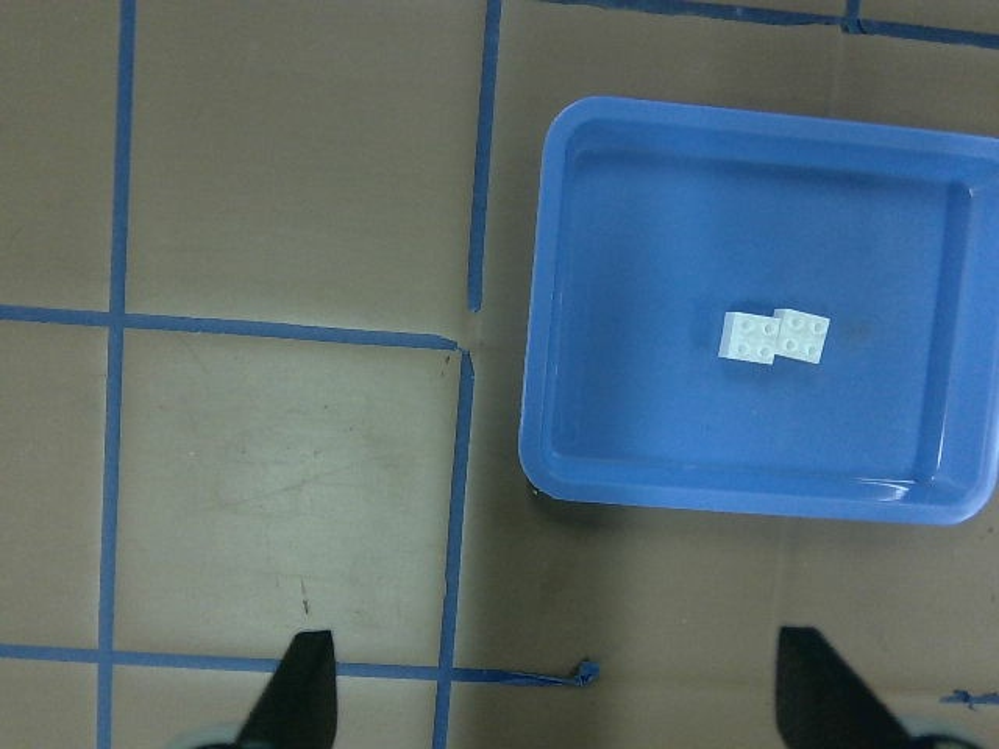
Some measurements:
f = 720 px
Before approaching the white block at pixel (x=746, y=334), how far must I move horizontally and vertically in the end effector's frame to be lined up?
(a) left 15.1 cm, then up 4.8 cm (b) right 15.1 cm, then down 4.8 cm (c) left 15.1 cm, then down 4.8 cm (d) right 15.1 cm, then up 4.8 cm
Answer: (d)
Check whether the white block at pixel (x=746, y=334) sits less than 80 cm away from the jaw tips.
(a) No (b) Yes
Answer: (b)
